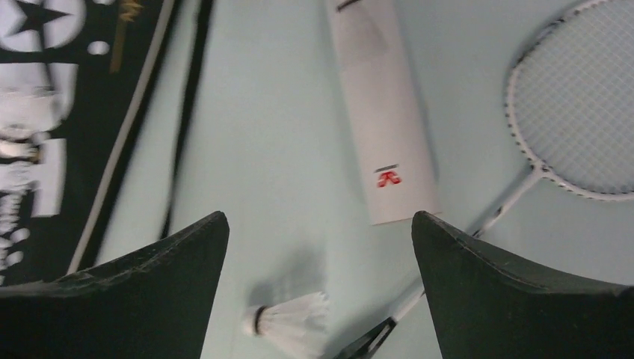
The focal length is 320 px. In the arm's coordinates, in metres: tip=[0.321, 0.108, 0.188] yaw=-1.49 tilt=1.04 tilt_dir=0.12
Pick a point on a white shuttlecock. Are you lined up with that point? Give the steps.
White shuttlecock: pixel (289, 323)
Spot straight below the gripper: (332, 225)
Offset right in the image ≈ -0.037 m
Offset up in the image ≈ -0.086 m
Image right, in the arm's axes = (cos(yaw), sin(yaw)) = (cos(-1.49), sin(-1.49)) = (0.081, -0.997)
Image up, in the arm's axes = (-sin(yaw), cos(yaw)) = (0.997, 0.081)
Move = offset right × image right + offset up × image up = -0.037 × (0.081, -0.997) + (-0.086) × (0.997, 0.081) = (-0.089, 0.030) m
New position = tip + move = (0.321, 0.108) + (-0.089, 0.030) = (0.232, 0.138) m
Distance to move = √((-0.089)² + 0.030²) = 0.094 m
Lined up (within 0.02 m)? 0.094 ≥ 0.02, so no
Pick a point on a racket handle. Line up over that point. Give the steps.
Racket handle: pixel (535, 176)
Spot straight below the gripper: (332, 225)
Offset right in the image ≈ 0.206 m
Offset up in the image ≈ 0.048 m
Image right, in the arm's axes = (cos(yaw), sin(yaw)) = (cos(-1.49), sin(-1.49)) = (0.081, -0.997)
Image up, in the arm's axes = (-sin(yaw), cos(yaw)) = (0.997, 0.081)
Move = offset right × image right + offset up × image up = 0.206 × (0.081, -0.997) + 0.048 × (0.997, 0.081) = (0.065, -0.201) m
New position = tip + move = (0.321, 0.108) + (0.065, -0.201) = (0.386, -0.093) m
Distance to move = √(0.065² + (-0.201)²) = 0.211 m
Lined up before moving (within 0.02 m)? 0.211 ≥ 0.02, so no
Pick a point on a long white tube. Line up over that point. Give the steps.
Long white tube: pixel (375, 74)
Spot straight below the gripper: (332, 225)
Offset right in the image ≈ 0.042 m
Offset up in the image ≈ 0.133 m
Image right, in the arm's axes = (cos(yaw), sin(yaw)) = (cos(-1.49), sin(-1.49)) = (0.081, -0.997)
Image up, in the arm's axes = (-sin(yaw), cos(yaw)) = (0.997, 0.081)
Move = offset right × image right + offset up × image up = 0.042 × (0.081, -0.997) + 0.133 × (0.997, 0.081) = (0.136, -0.031) m
New position = tip + move = (0.321, 0.108) + (0.136, -0.031) = (0.457, 0.077) m
Distance to move = √(0.136² + (-0.031)²) = 0.139 m
Lined up before moving (within 0.02 m)? 0.139 ≥ 0.02, so no
